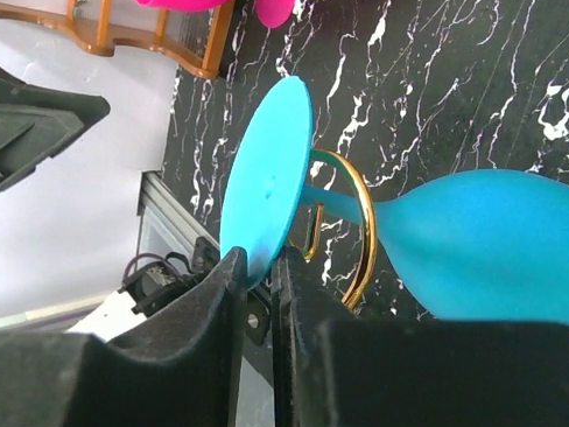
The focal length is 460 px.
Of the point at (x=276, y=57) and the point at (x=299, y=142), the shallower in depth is the point at (x=299, y=142).
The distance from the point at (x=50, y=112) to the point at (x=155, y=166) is 548 mm.
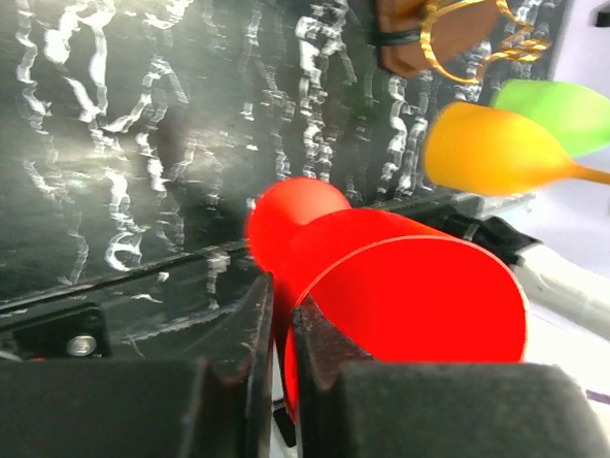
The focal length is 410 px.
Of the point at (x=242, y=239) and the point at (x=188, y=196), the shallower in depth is the point at (x=188, y=196).
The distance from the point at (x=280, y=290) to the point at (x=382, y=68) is 402 mm.
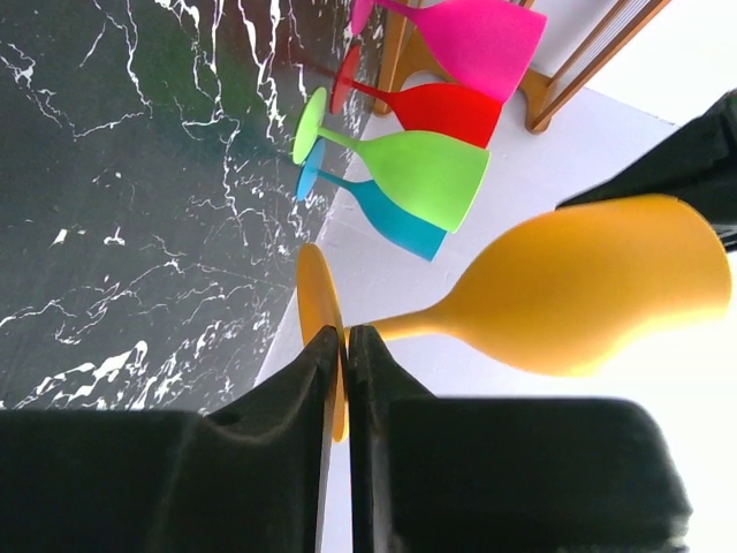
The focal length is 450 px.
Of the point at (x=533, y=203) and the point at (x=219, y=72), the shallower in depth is the point at (x=219, y=72).
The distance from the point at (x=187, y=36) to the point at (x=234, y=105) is 70 mm.
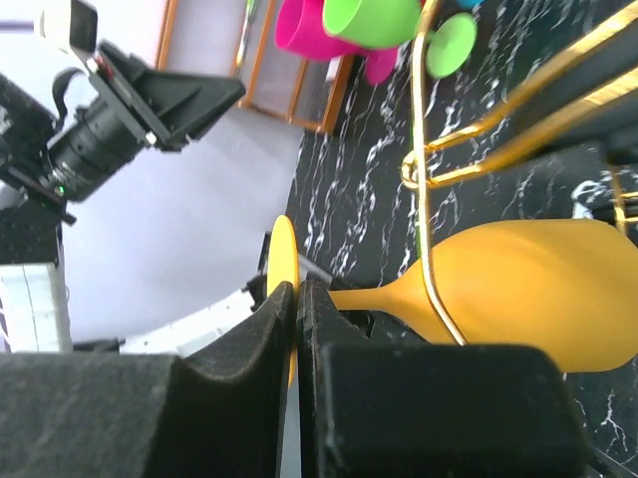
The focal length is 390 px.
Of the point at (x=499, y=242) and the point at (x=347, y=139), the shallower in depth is the point at (x=499, y=242).
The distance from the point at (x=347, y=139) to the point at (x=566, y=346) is 553 mm.
